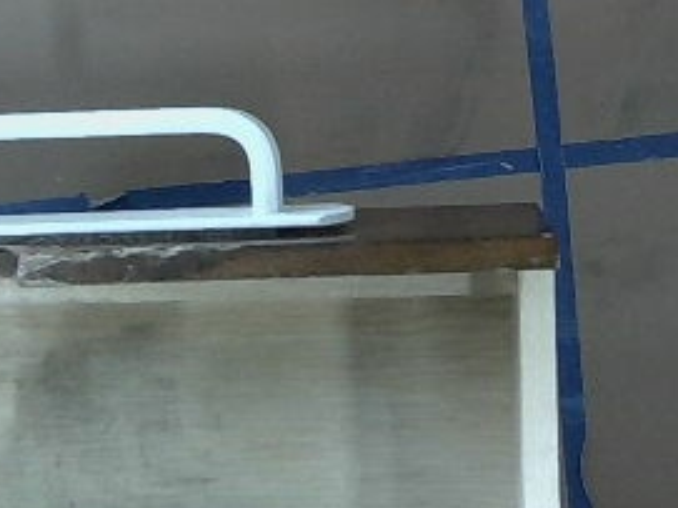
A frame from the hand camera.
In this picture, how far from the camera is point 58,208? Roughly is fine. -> I'd say 49 cm.
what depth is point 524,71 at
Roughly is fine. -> I'd say 45 cm.
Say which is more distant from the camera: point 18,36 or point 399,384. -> That's point 18,36.
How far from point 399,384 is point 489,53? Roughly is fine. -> Roughly 15 cm in a straight line.
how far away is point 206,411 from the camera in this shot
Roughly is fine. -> Estimated at 37 cm.
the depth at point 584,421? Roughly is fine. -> Somewhere near 49 cm.
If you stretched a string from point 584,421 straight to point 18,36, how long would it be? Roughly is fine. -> Estimated: 28 cm.
